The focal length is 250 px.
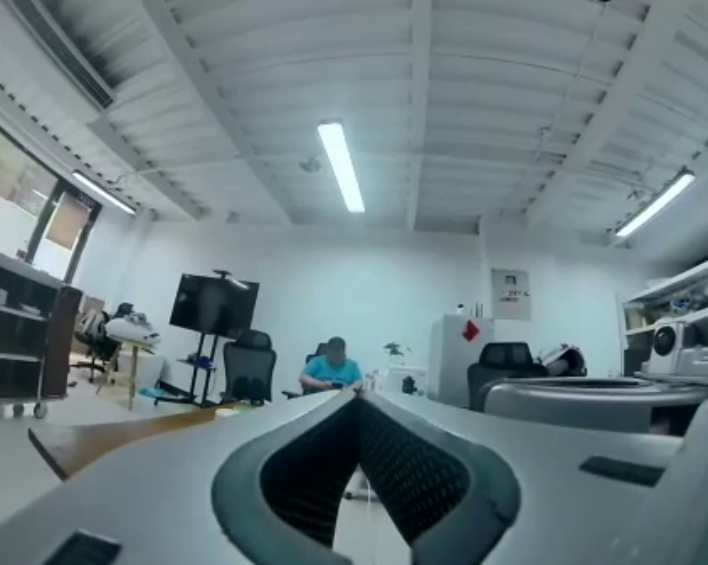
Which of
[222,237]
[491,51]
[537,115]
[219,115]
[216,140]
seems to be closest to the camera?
[491,51]

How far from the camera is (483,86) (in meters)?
1.385

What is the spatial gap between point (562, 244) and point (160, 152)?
5.539 m

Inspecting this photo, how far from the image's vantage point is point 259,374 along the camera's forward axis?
2.325m

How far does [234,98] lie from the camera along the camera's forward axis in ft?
5.745

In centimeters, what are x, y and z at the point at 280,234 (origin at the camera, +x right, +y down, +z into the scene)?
(-115.1, -73.0, 379.5)

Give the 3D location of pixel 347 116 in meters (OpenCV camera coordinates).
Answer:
(-0.068, -1.393, 1.866)

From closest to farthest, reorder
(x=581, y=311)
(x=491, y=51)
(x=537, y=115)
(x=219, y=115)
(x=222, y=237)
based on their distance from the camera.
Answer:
(x=491, y=51) < (x=537, y=115) < (x=219, y=115) < (x=581, y=311) < (x=222, y=237)

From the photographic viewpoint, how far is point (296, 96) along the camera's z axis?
1718 millimetres

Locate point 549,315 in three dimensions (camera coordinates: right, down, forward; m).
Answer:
(2.552, 0.492, 2.834)

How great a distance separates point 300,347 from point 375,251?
1.684 m

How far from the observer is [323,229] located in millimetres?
3759

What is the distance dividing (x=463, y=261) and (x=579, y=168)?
6.303 ft

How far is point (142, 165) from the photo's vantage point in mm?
2542

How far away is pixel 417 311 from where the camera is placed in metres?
3.299

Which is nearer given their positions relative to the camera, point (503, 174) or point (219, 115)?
point (219, 115)

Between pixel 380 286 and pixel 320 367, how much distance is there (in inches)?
54.14

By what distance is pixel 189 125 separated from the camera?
6.674 ft

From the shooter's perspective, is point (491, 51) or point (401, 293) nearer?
point (491, 51)

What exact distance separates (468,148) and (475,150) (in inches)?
2.88

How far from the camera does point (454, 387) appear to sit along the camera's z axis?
271.8cm

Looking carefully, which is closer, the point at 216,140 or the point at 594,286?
the point at 216,140

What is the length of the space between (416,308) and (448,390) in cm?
111.1
